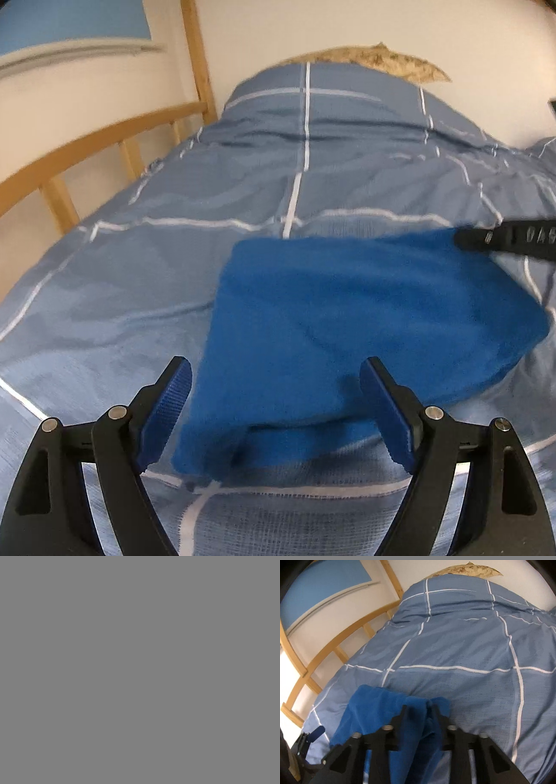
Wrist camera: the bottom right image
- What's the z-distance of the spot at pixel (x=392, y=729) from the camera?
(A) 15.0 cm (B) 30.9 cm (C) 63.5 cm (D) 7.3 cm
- D
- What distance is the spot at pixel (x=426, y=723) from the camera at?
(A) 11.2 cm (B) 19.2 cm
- A
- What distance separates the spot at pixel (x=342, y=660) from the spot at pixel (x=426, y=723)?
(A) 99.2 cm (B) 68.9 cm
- B
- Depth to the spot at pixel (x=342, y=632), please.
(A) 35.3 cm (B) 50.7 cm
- B
